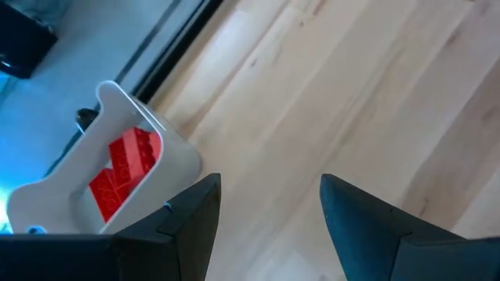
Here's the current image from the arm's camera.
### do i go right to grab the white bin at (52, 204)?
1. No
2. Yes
1. No

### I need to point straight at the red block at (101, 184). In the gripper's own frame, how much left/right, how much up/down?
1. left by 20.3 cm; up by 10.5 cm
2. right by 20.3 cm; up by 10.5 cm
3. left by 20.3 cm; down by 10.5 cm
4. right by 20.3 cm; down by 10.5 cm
3. left by 20.3 cm; down by 10.5 cm

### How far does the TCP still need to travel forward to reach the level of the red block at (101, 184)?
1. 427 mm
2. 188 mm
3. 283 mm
2. 188 mm

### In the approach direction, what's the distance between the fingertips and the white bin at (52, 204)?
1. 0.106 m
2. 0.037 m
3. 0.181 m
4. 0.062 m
3. 0.181 m

